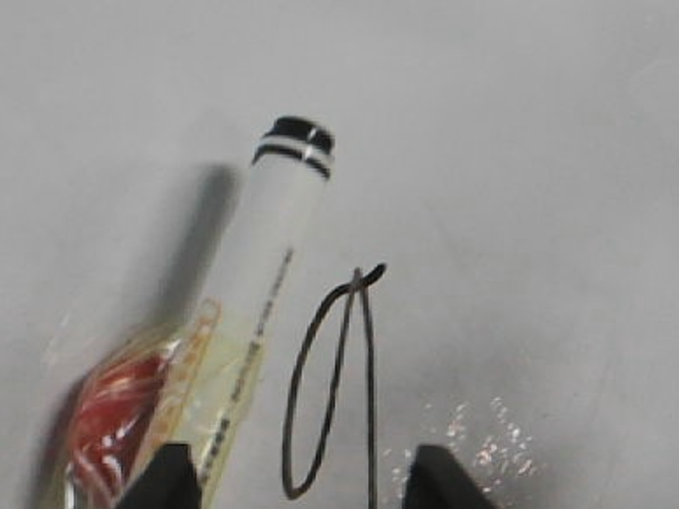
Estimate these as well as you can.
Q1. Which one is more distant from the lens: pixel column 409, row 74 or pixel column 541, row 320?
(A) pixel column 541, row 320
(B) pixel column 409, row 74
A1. A

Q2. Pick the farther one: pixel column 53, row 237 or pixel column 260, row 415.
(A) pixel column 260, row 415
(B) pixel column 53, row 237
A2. A

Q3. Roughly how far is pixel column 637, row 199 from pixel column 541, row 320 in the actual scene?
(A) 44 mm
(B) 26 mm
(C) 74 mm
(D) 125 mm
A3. C

